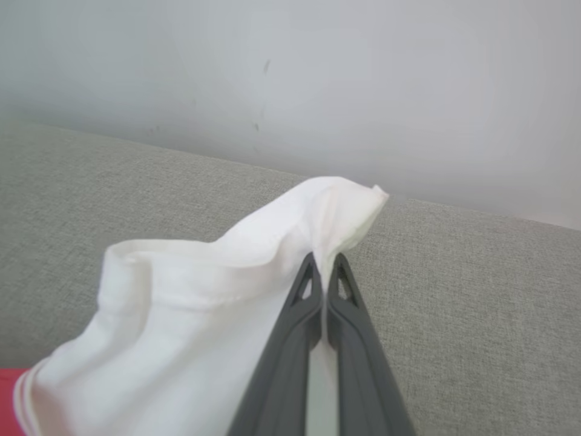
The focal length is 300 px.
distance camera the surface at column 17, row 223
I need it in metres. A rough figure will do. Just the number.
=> 0.24
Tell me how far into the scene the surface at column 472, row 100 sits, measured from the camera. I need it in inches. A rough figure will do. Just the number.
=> 12
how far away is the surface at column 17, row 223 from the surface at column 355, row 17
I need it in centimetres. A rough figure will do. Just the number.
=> 34
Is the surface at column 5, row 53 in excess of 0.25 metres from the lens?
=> yep
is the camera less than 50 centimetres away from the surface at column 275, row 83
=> yep
